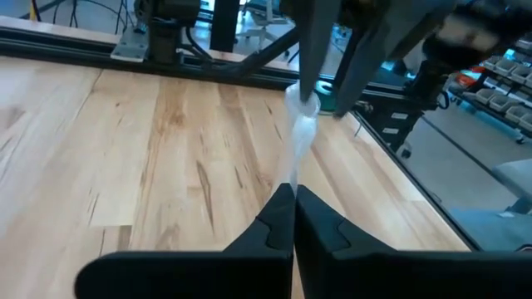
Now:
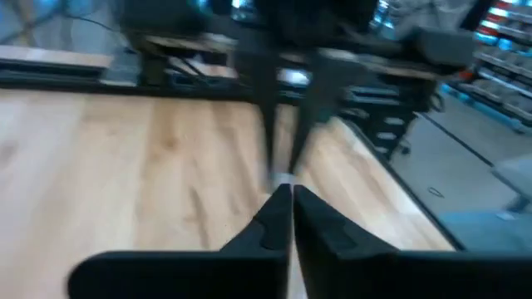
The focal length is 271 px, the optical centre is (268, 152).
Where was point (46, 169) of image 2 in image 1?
[52, 133]
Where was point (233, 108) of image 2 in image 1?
[240, 90]
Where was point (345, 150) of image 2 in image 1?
[351, 137]
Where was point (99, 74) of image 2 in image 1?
[108, 49]
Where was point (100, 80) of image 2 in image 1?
[109, 54]
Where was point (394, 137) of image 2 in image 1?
[399, 133]
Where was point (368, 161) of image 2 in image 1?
[374, 149]
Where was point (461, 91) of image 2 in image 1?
[463, 99]
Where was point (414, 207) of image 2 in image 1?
[419, 194]
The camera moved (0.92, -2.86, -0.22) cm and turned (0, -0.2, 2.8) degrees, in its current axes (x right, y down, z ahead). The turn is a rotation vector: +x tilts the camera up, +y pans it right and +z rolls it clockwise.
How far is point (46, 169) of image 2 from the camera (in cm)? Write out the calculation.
Match in image 1: (52, 133)
Lens distortion: small
With the camera's turn undone = (52, 133) rotated by (0, 0.2, -2.8) degrees = (53, 144)
Disparity in y = 144 - 169 = -25 px
Pixels from centre = 144 - 152 = -8 px
Depth = (focal length * move down - pixels from centre * move ahead) / disparity = (271 * (-2.86) - (-8) * (-0.22)) / (-25) = (-775.06 - 1.76) / (-25) = -776.82 / (-25) = 31.1 cm
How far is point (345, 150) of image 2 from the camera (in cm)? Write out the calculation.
Match in image 1: (351, 137)
Lens distortion: small
With the camera's turn undone = (351, 137) rotated by (0, 0.2, -2.8) degrees = (351, 133)
Disparity in y = 133 - 150 = -17 px
Pixels from centre = 133 - 152 = -19 px
Depth = (focal length * move down - pixels from centre * move ahead) / disparity = (271 * (-2.86) - (-19) * (-0.22)) / (-17) = (-775.06 - 4.18) / (-17) = -779.24 / (-17) = 45.8 cm
